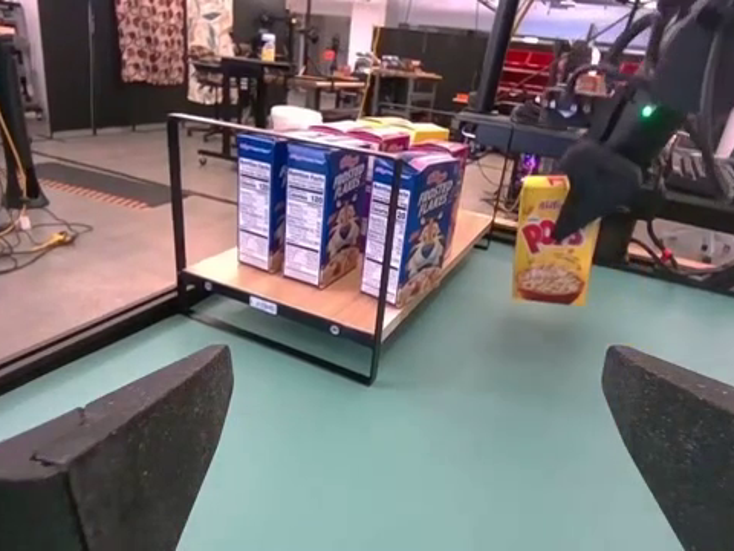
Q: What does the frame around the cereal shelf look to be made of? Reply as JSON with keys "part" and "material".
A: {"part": "shelf frame", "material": "metal"}
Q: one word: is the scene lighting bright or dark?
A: Bright
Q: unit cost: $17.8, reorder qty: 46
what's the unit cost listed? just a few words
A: $17.8 per unit
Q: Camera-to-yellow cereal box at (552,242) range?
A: 458 mm
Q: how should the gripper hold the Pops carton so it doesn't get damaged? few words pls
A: Gently, without crushing the cardboard
